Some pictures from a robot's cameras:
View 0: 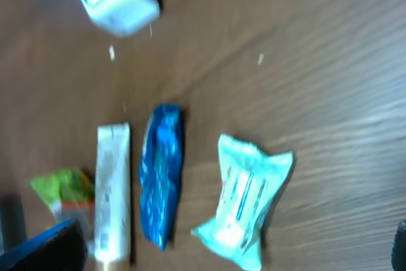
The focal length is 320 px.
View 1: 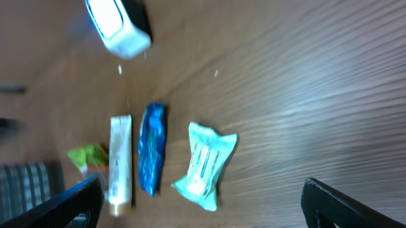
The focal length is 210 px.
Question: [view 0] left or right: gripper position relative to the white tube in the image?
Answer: Right.

